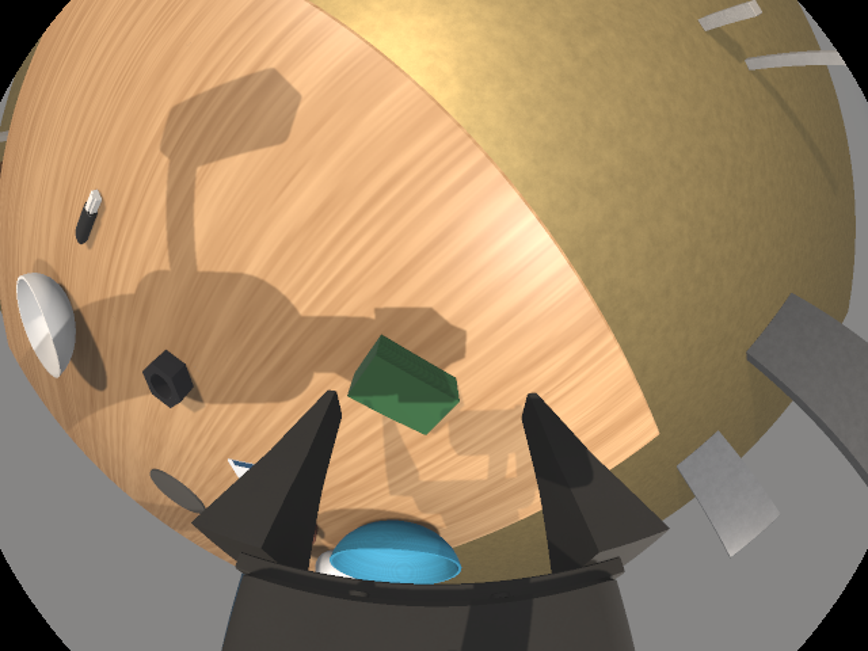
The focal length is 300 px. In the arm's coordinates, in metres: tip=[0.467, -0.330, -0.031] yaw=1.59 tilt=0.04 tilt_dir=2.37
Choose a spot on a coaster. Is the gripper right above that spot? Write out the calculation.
Coaster: pixel (176, 491)
Spot straight below the gripper: (429, 346)
Gap right in the image ≈ -0.354 m
Gap up in the image ≈ -0.241 m
Image right, in the arm's axes = (cos(yaw), sin(yaw)) = (cos(1.59), sin(1.59)) = (-0.019, 1.000)
Image up, in the arm's axes = (-sin(yaw), cos(yaw)) = (-1.000, -0.019)
Move = gap right × image right + gap up × image up = -0.354 × (-0.019, 1.000) + (-0.241) × (-1.000, -0.019) = (0.248, -0.349) m
New position = tip + move = (0.467, -0.330) + (0.248, -0.349) = (0.715, -0.679) m
Length of the move = √(0.248² + (-0.349)²) = 0.428 m
Lined up (within 0.02 m)? 0.428 ≥ 0.02, so no
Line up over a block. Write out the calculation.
Block: pixel (404, 387)
Spot straight below the gripper: (429, 346)
Gap right in the image ≈ -0.013 m
Gap up in the image ≈ -0.012 m
Image right, in the arm's axes = (cos(yaw), sin(yaw)) = (cos(1.59), sin(1.59)) = (-0.019, 1.000)
Image up, in the arm's axes = (-sin(yaw), cos(yaw)) = (-1.000, -0.019)
Move = gap right × image right + gap up × image up = -0.013 × (-0.019, 1.000) + (-0.012) × (-1.000, -0.019) = (0.012, -0.013) m
New position = tip + move = (0.467, -0.330) + (0.012, -0.013) = (0.479, -0.343) m
Length of the move = √(0.012² + (-0.013)²) = 0.018 m
Already lined up (within 0.02 m)? 0.018 < 0.02, so yes
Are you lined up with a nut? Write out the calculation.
Nut: pixel (172, 375)
Spot straight below the gripper: (429, 346)
Gap right in the image ≈ -0.190 m
Gap up in the image ≈ -0.018 m
Image right, in the arm's axes = (cos(yaw), sin(yaw)) = (cos(1.59), sin(1.59)) = (-0.019, 1.000)
Image up, in the arm's axes = (-sin(yaw), cos(yaw)) = (-1.000, -0.019)
Move = gap right × image right + gap up × image up = -0.190 × (-0.019, 1.000) + (-0.018) × (-1.000, -0.019) = (0.022, -0.190) m
New position = tip + move = (0.467, -0.330) + (0.022, -0.190) = (0.489, -0.520) m
Length of the move = √(0.022² + (-0.190)²) = 0.191 m
Lined up (within 0.02 m)? 0.191 ≥ 0.02, so no
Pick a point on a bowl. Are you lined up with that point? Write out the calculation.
Bowl: pixel (395, 560)
Spot straight below the gripper: (429, 346)
Gap right in the image ≈ -0.042 m
Gap up in the image ≈ -0.292 m
Image right, in the arm's axes = (cos(yaw), sin(yaw)) = (cos(1.59), sin(1.59)) = (-0.019, 1.000)
Image up, in the arm's axes = (-sin(yaw), cos(yaw)) = (-1.000, -0.019)
Move = gap right × image right + gap up × image up = -0.042 × (-0.019, 1.000) + (-0.292) × (-1.000, -0.019) = (0.293, -0.036) m
New position = tip + move = (0.467, -0.330) + (0.293, -0.036) = (0.760, -0.366) m
Length of the move = √(0.293² + (-0.036)²) = 0.295 m
Lined up (within 0.02 m)? 0.295 ≥ 0.02, so no
